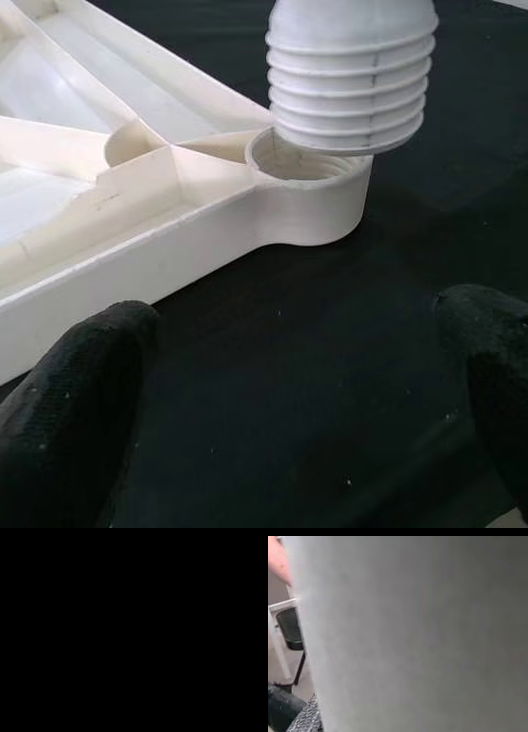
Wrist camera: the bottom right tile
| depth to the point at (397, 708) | 54 millimeters |
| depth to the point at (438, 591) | 44 millimeters |
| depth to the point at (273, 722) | 211 millimeters |
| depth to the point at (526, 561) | 42 millimeters |
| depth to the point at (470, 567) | 42 millimeters |
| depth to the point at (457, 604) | 45 millimeters |
